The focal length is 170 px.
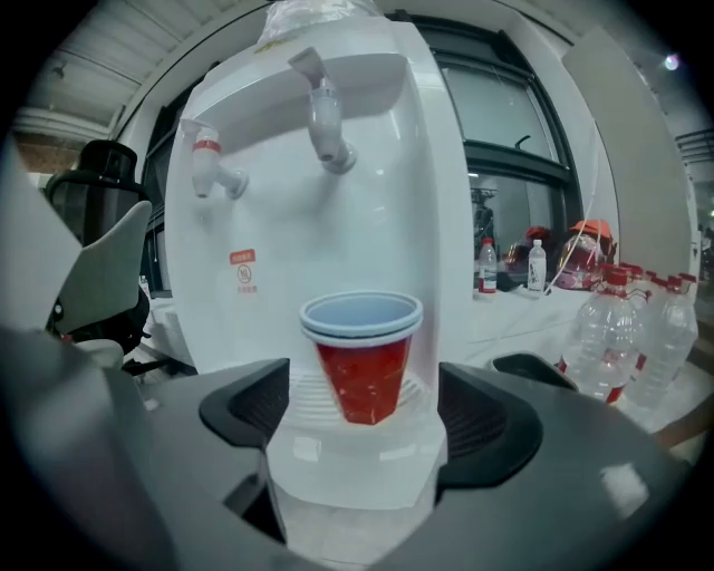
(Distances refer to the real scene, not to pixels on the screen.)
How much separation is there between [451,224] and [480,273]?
566 mm

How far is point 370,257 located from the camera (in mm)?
140

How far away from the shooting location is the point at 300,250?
0.477ft

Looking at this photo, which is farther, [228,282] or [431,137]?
[228,282]

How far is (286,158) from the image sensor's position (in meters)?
0.132

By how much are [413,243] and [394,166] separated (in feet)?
0.224

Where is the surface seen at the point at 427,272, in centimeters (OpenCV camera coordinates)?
(5.2, -0.7, 12.1)

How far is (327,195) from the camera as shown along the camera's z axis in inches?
5.35

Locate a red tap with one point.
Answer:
(206,155)

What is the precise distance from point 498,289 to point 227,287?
3.104ft

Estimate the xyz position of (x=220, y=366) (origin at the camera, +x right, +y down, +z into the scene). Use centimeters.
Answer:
(-17.0, 10.4, 15.9)

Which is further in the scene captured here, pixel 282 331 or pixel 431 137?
pixel 282 331

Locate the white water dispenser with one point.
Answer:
(334, 223)

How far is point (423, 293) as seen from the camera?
12.7cm

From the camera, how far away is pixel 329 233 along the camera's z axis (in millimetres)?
141

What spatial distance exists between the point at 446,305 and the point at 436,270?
2.6 cm

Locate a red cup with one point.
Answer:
(362,357)

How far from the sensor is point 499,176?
703 millimetres

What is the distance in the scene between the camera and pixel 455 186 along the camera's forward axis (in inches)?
3.87

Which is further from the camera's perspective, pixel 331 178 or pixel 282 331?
pixel 282 331
